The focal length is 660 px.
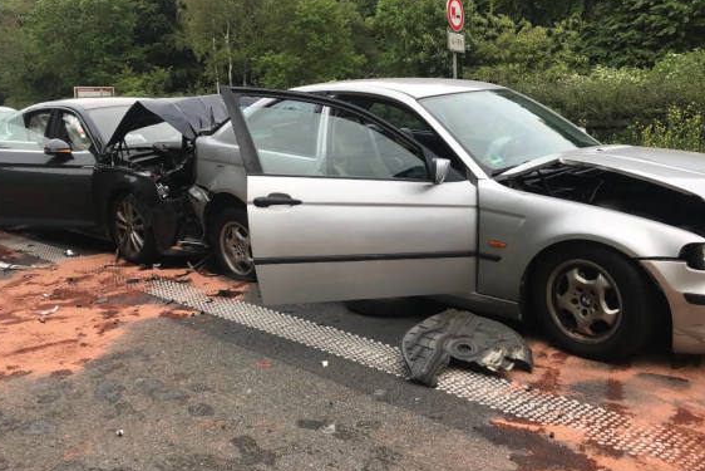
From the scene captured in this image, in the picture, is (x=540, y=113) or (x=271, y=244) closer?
(x=271, y=244)

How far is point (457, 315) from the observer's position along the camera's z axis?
14.5 ft

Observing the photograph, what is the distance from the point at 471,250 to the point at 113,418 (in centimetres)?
233

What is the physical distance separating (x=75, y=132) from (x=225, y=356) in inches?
163

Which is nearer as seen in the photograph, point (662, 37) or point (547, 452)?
point (547, 452)

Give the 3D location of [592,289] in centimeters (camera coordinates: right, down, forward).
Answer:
(139, 31, 387)

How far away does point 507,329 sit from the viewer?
13.8 feet

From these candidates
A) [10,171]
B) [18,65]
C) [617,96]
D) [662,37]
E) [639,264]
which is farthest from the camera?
[18,65]

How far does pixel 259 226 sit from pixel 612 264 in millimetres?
2132

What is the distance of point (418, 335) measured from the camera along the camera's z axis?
4208 millimetres

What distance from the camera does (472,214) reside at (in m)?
4.19

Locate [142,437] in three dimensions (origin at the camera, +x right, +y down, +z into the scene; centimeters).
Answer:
(-105, 101, 326)

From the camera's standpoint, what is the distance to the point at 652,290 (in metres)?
3.71

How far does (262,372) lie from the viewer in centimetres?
402

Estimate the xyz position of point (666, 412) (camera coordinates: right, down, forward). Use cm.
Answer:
(161, 91, 345)

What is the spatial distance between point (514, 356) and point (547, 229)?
30.6 inches

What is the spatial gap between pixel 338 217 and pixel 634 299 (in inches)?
70.5

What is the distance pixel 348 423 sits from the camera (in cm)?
338

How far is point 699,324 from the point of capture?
11.9 feet

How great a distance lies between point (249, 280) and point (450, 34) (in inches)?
179

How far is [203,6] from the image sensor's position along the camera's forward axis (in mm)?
46396

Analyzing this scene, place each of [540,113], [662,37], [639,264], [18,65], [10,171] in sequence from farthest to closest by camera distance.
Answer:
[18,65], [662,37], [10,171], [540,113], [639,264]
